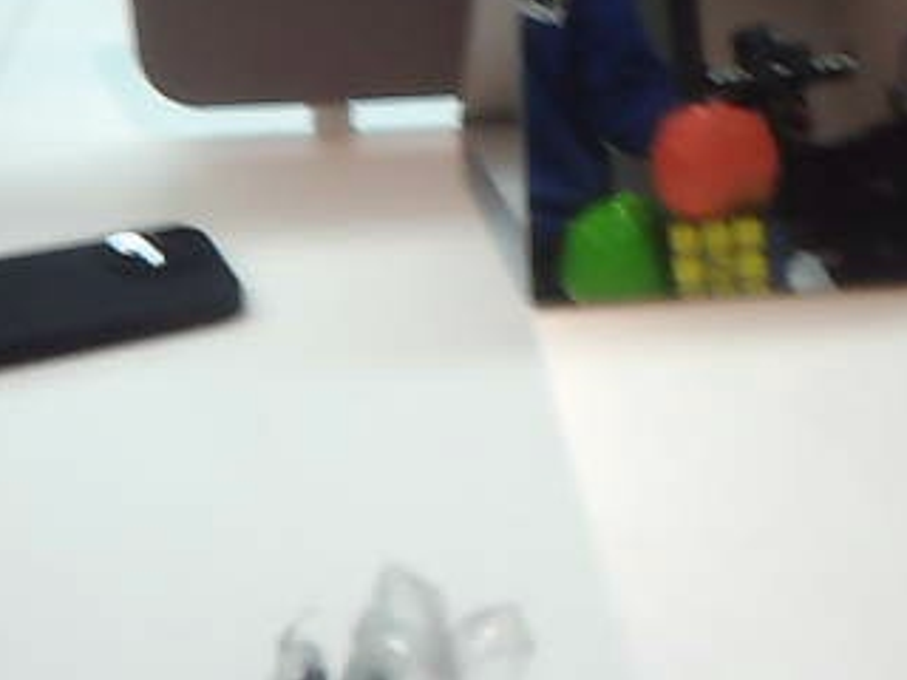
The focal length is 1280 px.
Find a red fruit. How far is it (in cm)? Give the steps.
Location: (712, 151)
Edges: (653, 160), (778, 160)
Apparent size = 778 − 653 = 125 px
True size ≈ 5.3 cm
Distance = focal length × true size ÷ apparent size = 1280 × 5.3 ÷ 125 = 54.3 cm
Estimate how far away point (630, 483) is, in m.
0.423
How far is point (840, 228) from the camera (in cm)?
54.2
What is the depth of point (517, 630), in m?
0.359
